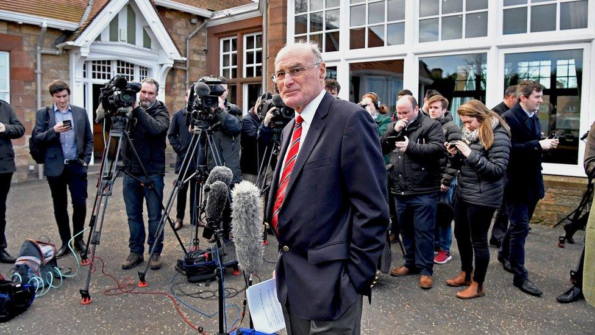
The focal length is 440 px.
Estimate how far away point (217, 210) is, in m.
2.359
